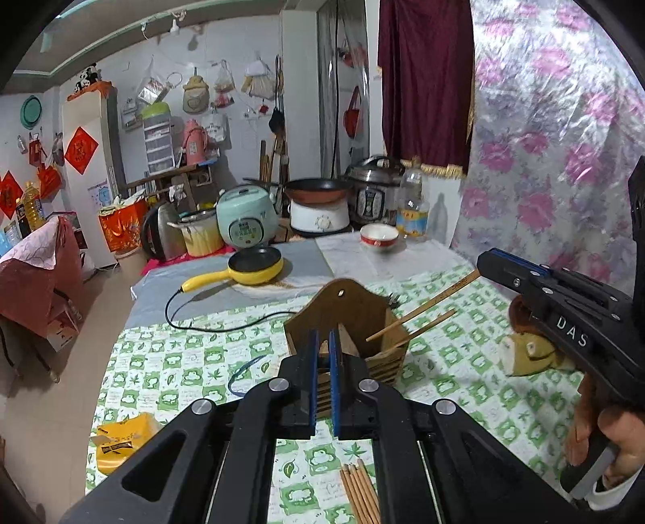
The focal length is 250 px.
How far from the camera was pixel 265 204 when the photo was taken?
79.2 cm

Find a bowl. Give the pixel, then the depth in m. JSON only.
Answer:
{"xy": [379, 236], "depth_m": 0.737}

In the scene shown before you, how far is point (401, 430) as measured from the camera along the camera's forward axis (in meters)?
0.054

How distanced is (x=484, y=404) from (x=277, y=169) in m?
2.288

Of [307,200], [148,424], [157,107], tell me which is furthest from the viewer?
[157,107]

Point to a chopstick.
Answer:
[427,304]

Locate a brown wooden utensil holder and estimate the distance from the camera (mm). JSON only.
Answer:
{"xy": [354, 310], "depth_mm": 312}

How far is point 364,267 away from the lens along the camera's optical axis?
68.8cm

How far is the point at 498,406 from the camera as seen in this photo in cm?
29.6

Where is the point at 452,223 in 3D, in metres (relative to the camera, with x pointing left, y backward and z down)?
(-0.477, -0.822, -0.191)

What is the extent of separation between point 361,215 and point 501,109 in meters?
0.636

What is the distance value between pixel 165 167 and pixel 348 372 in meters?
2.133

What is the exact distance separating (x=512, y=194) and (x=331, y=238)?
60.7cm

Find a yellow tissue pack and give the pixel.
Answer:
[120, 441]

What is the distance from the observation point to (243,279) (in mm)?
612

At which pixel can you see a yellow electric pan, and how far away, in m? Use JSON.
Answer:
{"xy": [254, 270], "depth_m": 0.616}

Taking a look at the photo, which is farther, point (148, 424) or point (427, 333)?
point (427, 333)

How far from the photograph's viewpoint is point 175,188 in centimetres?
156.2

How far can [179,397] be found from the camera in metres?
0.338

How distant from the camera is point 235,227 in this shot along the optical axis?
764 millimetres

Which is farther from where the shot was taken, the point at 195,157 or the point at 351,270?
the point at 195,157

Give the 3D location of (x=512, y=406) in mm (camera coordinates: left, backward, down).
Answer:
(-323, -286, 227)
